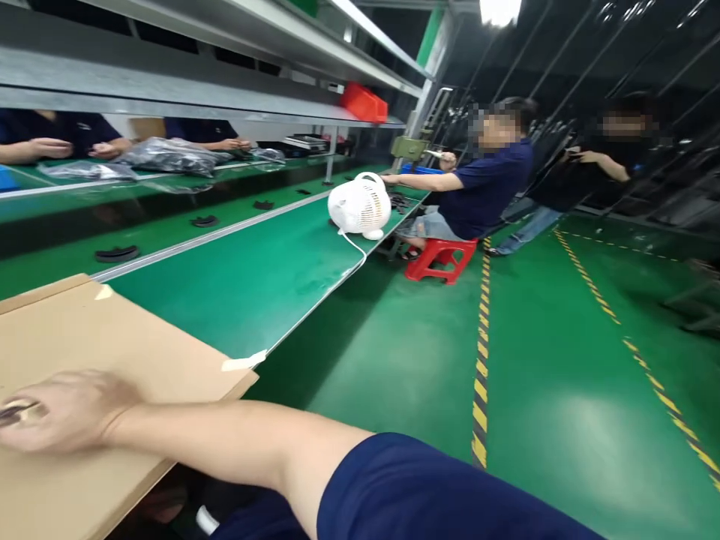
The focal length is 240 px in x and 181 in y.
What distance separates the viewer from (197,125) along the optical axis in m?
1.41

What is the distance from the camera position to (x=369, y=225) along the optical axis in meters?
0.74

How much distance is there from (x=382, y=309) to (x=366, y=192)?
0.95 metres

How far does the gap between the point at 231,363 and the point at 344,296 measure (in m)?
1.01

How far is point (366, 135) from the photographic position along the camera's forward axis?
4.74m

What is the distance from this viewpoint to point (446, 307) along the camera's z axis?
1608 millimetres

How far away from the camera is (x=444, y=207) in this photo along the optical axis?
1.48 metres

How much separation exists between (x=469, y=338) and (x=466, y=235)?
2.834 ft

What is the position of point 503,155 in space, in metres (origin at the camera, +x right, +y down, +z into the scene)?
(0.675, -0.717, 1.144)

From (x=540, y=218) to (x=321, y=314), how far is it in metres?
2.15

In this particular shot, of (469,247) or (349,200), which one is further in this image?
(469,247)

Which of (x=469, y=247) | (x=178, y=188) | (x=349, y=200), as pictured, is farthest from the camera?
(x=469, y=247)

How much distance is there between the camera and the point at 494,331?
64.71 inches

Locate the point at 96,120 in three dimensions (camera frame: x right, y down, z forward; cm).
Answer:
(-121.0, -90.8, 100.2)

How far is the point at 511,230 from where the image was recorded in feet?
7.67

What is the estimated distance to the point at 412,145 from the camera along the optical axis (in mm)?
1303

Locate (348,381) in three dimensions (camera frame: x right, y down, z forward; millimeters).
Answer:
(-52, 656, 1042)

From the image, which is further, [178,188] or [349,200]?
[178,188]

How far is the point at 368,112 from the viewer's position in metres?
1.10

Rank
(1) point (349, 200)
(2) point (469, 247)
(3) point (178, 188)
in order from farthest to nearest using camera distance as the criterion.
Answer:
(2) point (469, 247), (3) point (178, 188), (1) point (349, 200)

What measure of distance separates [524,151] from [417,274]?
3.469 feet

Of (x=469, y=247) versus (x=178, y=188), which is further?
(x=469, y=247)

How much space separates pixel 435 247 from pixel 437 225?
0.25m
